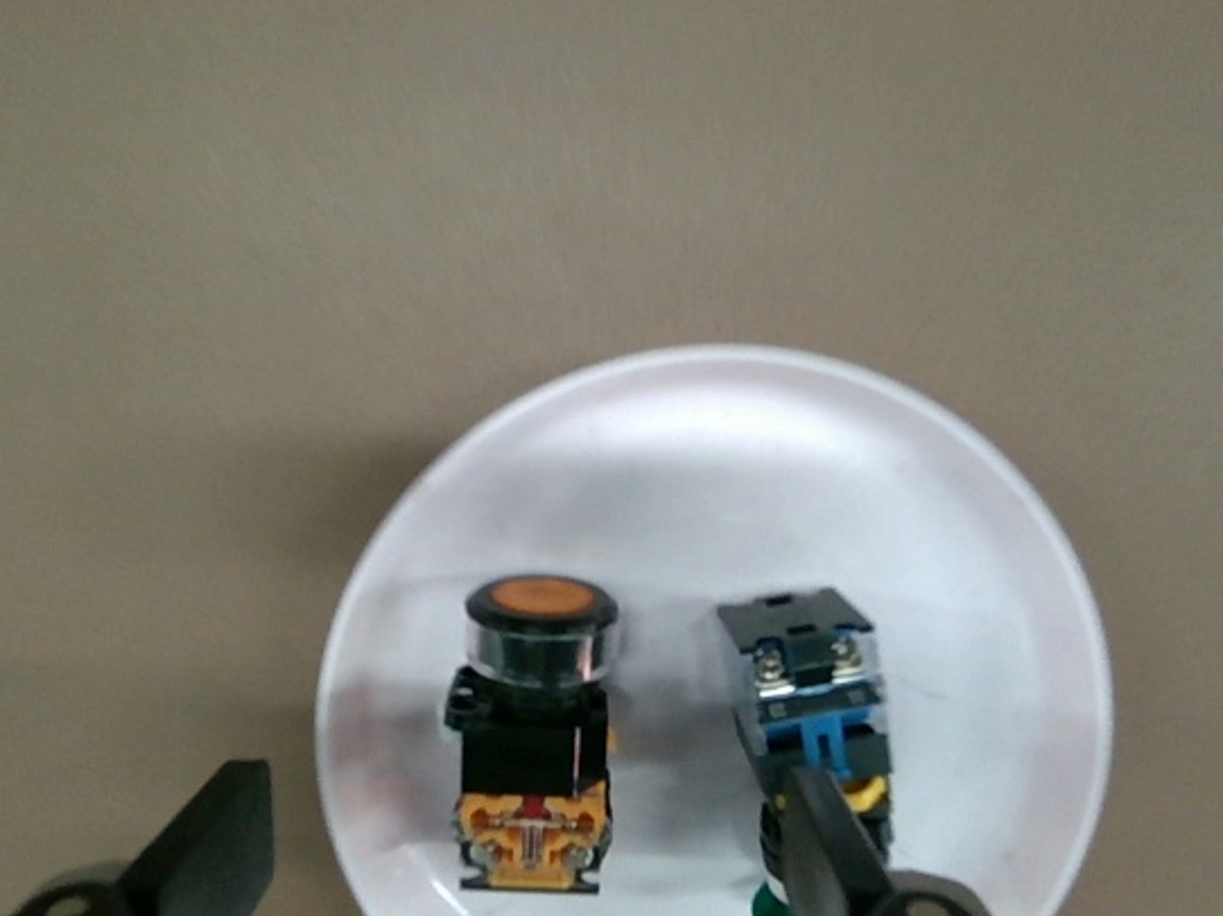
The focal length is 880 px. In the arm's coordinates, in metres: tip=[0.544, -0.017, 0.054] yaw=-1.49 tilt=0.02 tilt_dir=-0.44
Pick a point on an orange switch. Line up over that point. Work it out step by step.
Orange switch: pixel (534, 733)
Spot straight below the gripper: (540, 736)
Error right in the image ≈ -0.001 m
Error up in the image ≈ 0.000 m
Image right, in the arm's axes = (cos(yaw), sin(yaw)) = (cos(-1.49), sin(-1.49)) = (0.081, -0.997)
Image up, in the arm's axes = (-sin(yaw), cos(yaw)) = (0.997, 0.081)
Move = error right × image right + error up × image up = -0.001 × (0.081, -0.997) + 0.000 × (0.997, 0.081) = (0.000, 0.001) m
New position = tip + move = (0.544, -0.017) + (0.000, 0.001) = (0.544, -0.016) m
Distance to move = √(0.000² + 0.001²) = 0.001 m
Already lined up (within 0.02 m)? 0.001 < 0.02, so yes
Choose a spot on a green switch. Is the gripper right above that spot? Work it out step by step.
Green switch: pixel (814, 738)
Spot straight below the gripper: (540, 736)
Error right in the image ≈ 0.059 m
Error up in the image ≈ -0.001 m
Image right, in the arm's axes = (cos(yaw), sin(yaw)) = (cos(-1.49), sin(-1.49)) = (0.081, -0.997)
Image up, in the arm's axes = (-sin(yaw), cos(yaw)) = (0.997, 0.081)
Move = error right × image right + error up × image up = 0.059 × (0.081, -0.997) + (-0.001) × (0.997, 0.081) = (0.004, -0.059) m
New position = tip + move = (0.544, -0.017) + (0.004, -0.059) = (0.548, -0.076) m
Distance to move = √(0.004² + (-0.059)²) = 0.059 m
Lined up (within 0.02 m)? 0.059 ≥ 0.02, so no
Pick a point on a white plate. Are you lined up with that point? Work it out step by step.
White plate: pixel (950, 512)
Spot straight below the gripper: (540, 736)
Error right in the image ≈ 0.098 m
Error up in the image ≈ 0.043 m
Image right, in the arm's axes = (cos(yaw), sin(yaw)) = (cos(-1.49), sin(-1.49)) = (0.081, -0.997)
Image up, in the arm's axes = (-sin(yaw), cos(yaw)) = (0.997, 0.081)
Move = error right × image right + error up × image up = 0.098 × (0.081, -0.997) + 0.043 × (0.997, 0.081) = (0.051, -0.094) m
New position = tip + move = (0.544, -0.017) + (0.051, -0.094) = (0.595, -0.111) m
Distance to move = √(0.051² + (-0.094)²) = 0.107 m
Lined up (within 0.02 m)? 0.107 ≥ 0.02, so no
